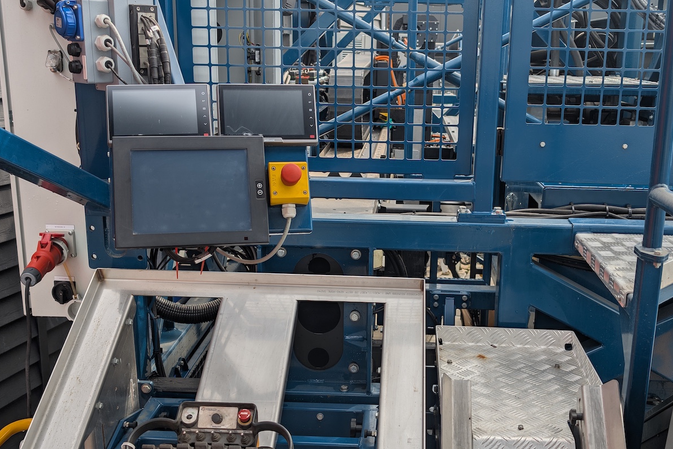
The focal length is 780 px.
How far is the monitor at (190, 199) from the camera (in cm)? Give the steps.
Opposite edges: (113, 194), (267, 194)
Actual size ~ 29.0 cm
Apparent size = 267 - 113 = 154 px
Distance = focal length * actual size / apparent size = 780 * 29.0 / 154 = 146.9 cm
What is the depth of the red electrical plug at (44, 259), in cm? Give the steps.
Opposite edges: (58, 233), (33, 286)
Actual size ~ 13.9 cm
Apparent size = sqrt((58 - 33)**2 + (286 - 233)**2) = 59 px
Distance = focal length * actual size / apparent size = 780 * 13.9 / 59 = 183.8 cm
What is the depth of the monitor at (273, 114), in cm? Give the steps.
Opposite edges: (218, 114), (316, 114)
Actual size ~ 19.2 cm
Apparent size = 316 - 218 = 98 px
Distance = focal length * actual size / apparent size = 780 * 19.2 / 98 = 152.8 cm
